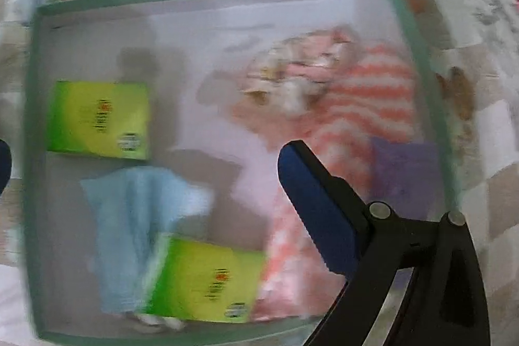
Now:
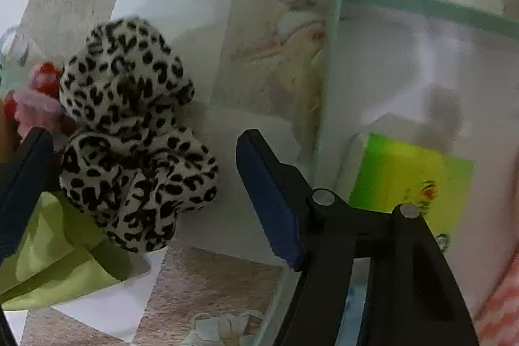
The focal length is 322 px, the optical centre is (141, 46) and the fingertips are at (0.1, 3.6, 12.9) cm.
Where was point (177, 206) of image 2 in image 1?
out of view
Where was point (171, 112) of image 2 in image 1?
out of view
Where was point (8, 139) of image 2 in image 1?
out of view
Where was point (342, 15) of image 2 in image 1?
[53, 25]
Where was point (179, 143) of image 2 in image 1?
out of view
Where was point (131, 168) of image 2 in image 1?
out of view
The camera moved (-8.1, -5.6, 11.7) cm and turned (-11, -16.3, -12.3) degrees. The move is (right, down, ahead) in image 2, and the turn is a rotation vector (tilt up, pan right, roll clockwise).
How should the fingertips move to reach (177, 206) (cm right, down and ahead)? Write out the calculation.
In image 1: out of view, so can't triangulate
Depth ~ 11.0 cm
Right of the camera ~ 1.4 cm
Down from the camera ~ 6.0 cm
Offset = (right, down, depth) - fingertips = (1.4, 6.0, 11.0) - (0.1, 3.6, 12.9) = (1.3, 2.4, -1.9) cm
Would the fingertips close on that exact spot? no
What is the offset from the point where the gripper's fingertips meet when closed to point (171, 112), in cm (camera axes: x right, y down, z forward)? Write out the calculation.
In image 1: out of view, so can't triangulate
Depth ~ 13.6 cm
Right of the camera = (x - centre x) * depth / focal length = (171 - 141) * 13.6 / 322 = 1.3 cm
Down from the camera = (y - centre y) * depth / focal length = (112 - 46) * 13.6 / 322 = 2.8 cm
Offset = (right, down, depth) - fingertips = (1.3, 2.8, 13.6) - (0.1, 3.6, 12.9) = (1.2, -0.8, 0.7) cm
Would the fingertips close on that exact spot? maybe
